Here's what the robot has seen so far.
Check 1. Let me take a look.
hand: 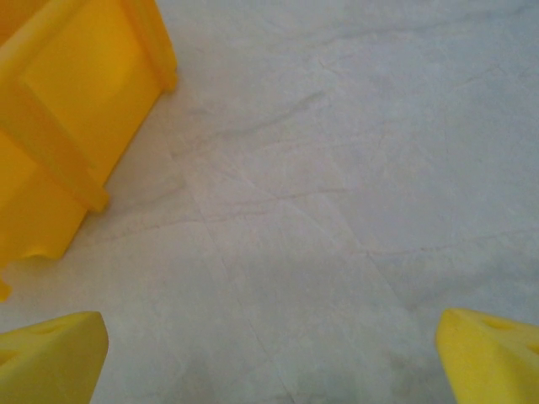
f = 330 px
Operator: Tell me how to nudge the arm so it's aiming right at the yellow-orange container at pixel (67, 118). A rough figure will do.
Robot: 89 mm left; 42 mm up
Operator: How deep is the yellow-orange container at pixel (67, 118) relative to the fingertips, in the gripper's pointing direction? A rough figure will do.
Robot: 78 mm
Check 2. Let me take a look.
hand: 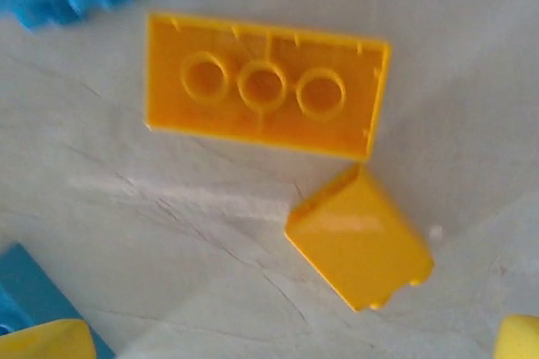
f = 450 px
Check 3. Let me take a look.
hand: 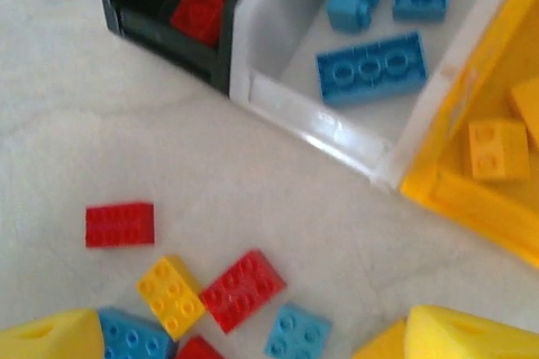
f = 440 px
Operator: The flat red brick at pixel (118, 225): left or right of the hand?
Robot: Left
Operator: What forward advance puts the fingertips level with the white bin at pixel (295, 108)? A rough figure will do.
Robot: 185 mm
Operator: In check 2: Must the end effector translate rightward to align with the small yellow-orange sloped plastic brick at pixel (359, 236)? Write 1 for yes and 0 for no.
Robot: 1
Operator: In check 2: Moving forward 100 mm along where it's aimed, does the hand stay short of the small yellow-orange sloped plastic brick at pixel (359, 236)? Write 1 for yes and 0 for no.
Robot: 0
